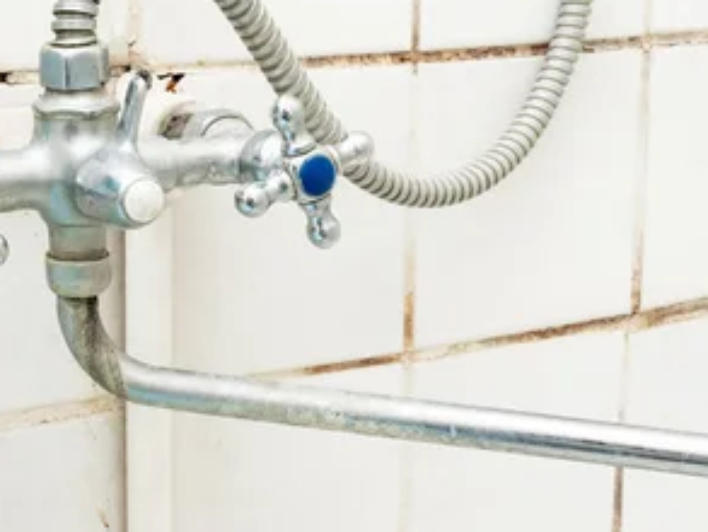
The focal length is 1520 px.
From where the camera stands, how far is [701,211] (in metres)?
0.92

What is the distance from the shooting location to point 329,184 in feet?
1.88

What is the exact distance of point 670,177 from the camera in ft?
2.95

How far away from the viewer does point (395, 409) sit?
0.58 m

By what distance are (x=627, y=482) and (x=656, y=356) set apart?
0.26 ft

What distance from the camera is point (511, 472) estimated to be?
2.86 feet

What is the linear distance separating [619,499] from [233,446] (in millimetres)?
273

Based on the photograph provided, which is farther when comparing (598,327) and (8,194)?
(598,327)

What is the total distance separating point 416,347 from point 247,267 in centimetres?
12

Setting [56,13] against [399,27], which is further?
[399,27]

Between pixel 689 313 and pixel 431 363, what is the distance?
0.64 feet

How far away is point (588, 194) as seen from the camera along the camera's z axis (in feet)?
2.84

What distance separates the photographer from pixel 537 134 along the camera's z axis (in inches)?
31.3

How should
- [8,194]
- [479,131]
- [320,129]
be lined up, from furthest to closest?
[479,131]
[320,129]
[8,194]

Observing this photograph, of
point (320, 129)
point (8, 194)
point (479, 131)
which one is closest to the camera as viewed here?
point (8, 194)

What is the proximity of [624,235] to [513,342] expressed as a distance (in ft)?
0.32

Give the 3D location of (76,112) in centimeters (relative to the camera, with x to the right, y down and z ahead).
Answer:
(-10, -6, 55)

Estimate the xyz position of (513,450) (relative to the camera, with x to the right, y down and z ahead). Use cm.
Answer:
(6, 7, 58)

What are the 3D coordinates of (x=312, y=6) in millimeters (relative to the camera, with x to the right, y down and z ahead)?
(-20, -127, 741)

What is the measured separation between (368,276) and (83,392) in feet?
0.54

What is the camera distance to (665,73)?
0.88 metres

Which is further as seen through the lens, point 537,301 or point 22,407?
point 537,301

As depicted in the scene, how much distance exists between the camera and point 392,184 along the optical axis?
0.71 m
